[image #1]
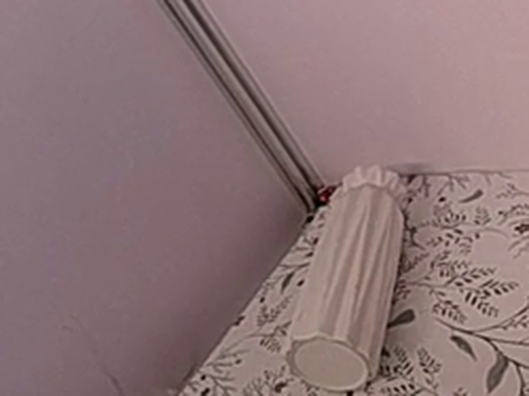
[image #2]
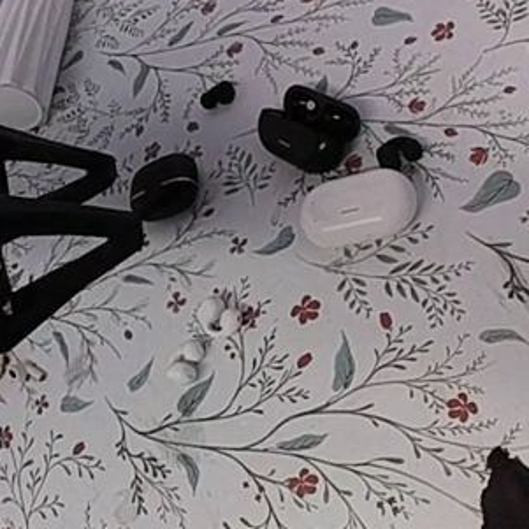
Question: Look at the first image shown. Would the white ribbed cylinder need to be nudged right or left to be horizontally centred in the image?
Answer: Left

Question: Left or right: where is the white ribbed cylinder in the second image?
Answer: Left

